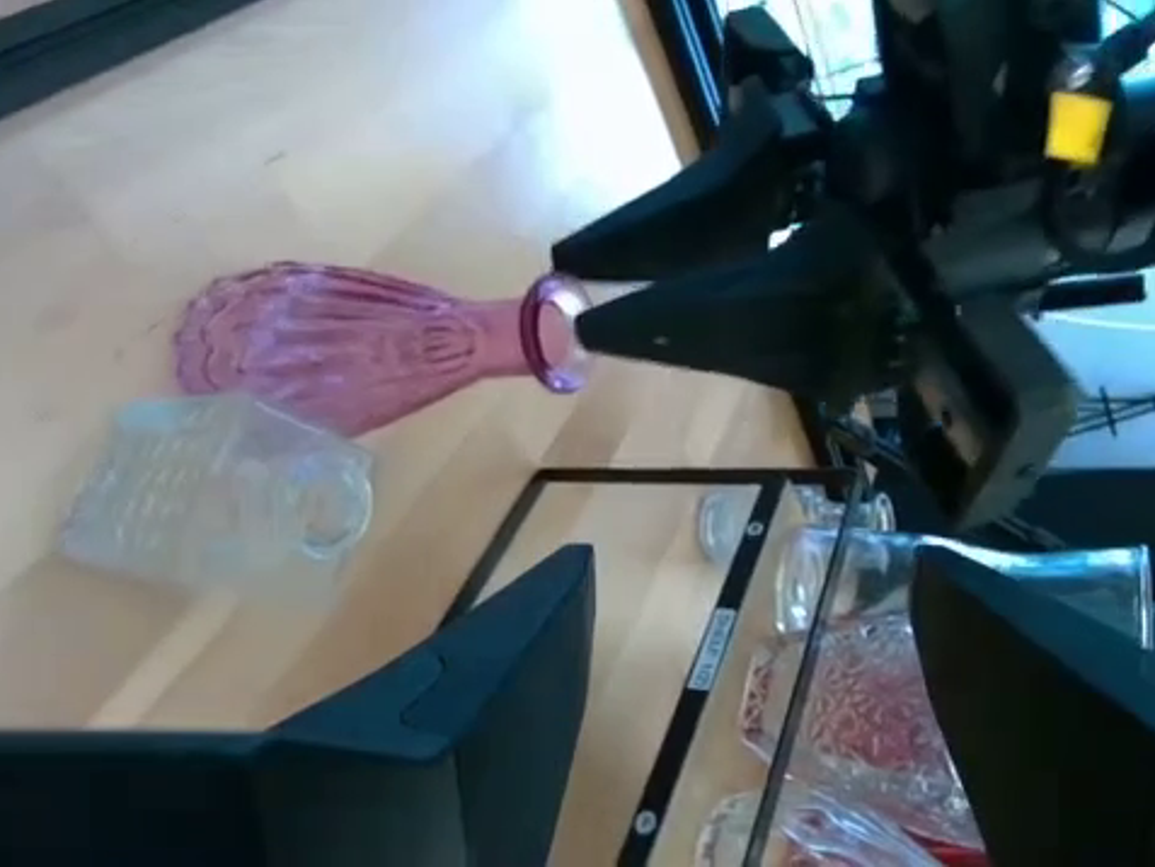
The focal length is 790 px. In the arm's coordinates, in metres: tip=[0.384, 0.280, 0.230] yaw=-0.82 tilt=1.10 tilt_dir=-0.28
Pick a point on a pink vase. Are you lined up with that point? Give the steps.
Pink vase: pixel (349, 345)
Going straight down, the gripper lands at: (28, 558)
Error right in the image ≈ 0.052 m
Error up in the image ≈ 0.066 m
Image right, in the arm's axes = (cos(yaw), sin(yaw)) = (cos(-0.82), sin(-0.82)) = (0.682, -0.731)
Image up, in the arm's axes = (-sin(yaw), cos(yaw)) = (0.731, 0.682)
Move = error right × image right + error up × image up = 0.052 × (0.682, -0.731) + 0.066 × (0.731, 0.682) = (0.084, 0.007) m
Goal = tip + move = (0.384, 0.280) + (0.084, 0.007) = (0.468, 0.287) m
Length of the move = √(0.084² + 0.007²) = 0.084 m
Lined up (within 0.02 m)? 0.084 ≥ 0.02, so no
